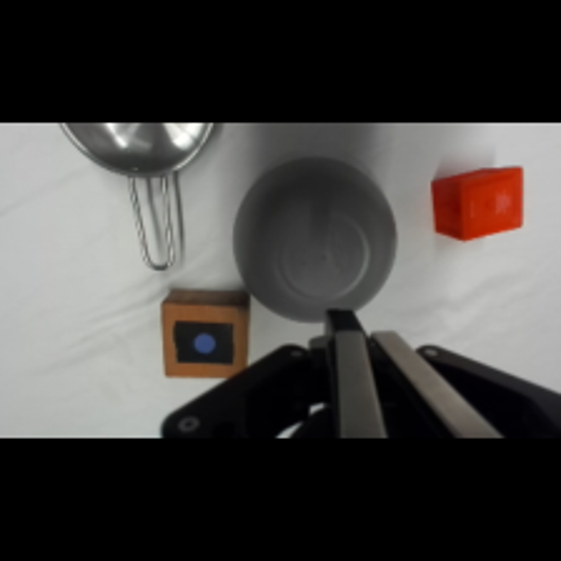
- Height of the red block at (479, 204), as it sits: 5.3cm.
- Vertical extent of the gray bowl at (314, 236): 6.5cm.
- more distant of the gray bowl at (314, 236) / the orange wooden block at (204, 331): The orange wooden block.
